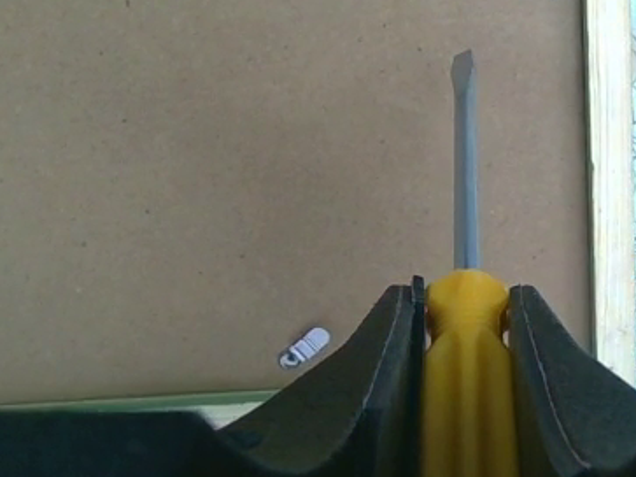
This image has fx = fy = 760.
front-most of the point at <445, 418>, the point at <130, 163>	The point at <445, 418>.
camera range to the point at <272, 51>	26.6 cm.
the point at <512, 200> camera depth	26.3 cm.
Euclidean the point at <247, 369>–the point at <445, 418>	19.1 cm.
